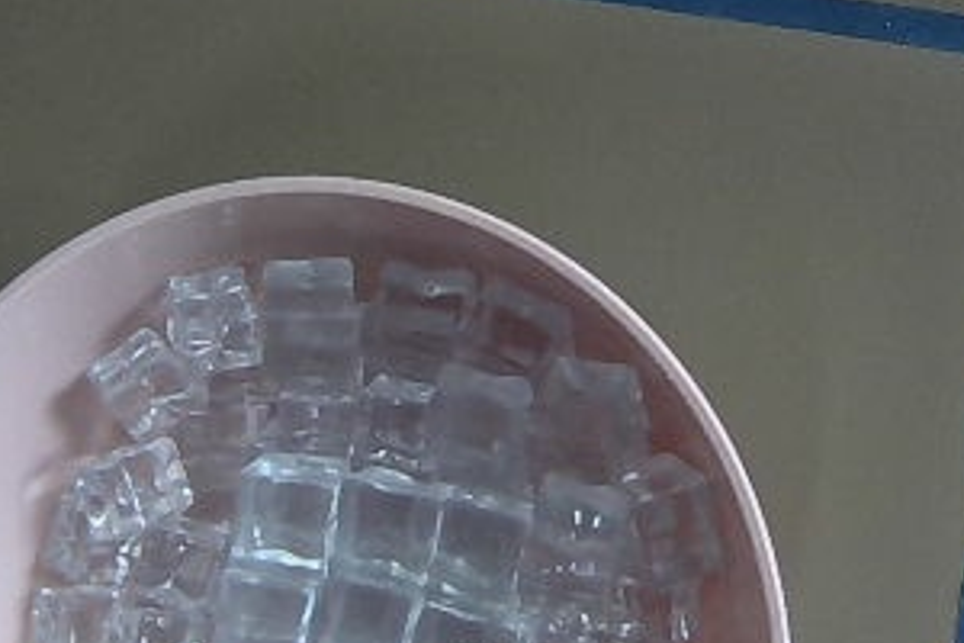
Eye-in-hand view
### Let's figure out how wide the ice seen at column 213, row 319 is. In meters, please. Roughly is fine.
0.02

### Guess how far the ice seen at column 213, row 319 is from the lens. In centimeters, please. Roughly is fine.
36

